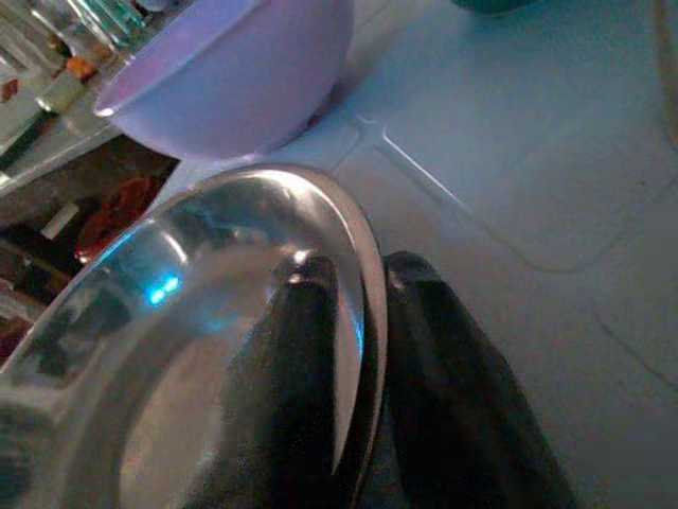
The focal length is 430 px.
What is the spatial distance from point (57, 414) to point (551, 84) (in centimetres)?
21.3

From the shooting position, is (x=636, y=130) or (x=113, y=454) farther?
(x=113, y=454)

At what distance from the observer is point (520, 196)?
4.59 inches

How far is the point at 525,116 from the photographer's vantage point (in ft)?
0.437

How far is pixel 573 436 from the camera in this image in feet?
0.254

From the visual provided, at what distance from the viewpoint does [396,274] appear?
0.090 meters

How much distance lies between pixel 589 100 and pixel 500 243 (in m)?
0.052

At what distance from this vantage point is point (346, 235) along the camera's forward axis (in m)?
0.113

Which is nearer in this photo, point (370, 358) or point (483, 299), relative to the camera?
point (370, 358)

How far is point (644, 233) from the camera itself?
92 millimetres

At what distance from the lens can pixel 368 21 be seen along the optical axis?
0.250 metres

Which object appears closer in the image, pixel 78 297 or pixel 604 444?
pixel 604 444

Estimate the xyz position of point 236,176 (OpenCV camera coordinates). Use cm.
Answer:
(-3.8, -2.8, 16.1)

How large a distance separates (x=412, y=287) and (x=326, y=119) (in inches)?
5.74

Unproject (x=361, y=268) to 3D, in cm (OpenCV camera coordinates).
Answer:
(0.5, 0.4, 9.7)

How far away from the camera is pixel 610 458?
2.90 inches

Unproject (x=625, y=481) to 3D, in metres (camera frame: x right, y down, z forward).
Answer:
(0.048, 0.039, 0.071)

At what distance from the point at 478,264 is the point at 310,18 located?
0.388ft

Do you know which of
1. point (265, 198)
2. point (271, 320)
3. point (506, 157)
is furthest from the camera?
point (265, 198)

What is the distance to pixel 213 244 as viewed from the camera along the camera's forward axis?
177 mm

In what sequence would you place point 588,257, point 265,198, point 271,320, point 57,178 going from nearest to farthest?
point 271,320
point 588,257
point 265,198
point 57,178

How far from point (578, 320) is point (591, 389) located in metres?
0.015

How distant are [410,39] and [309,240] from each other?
0.413ft
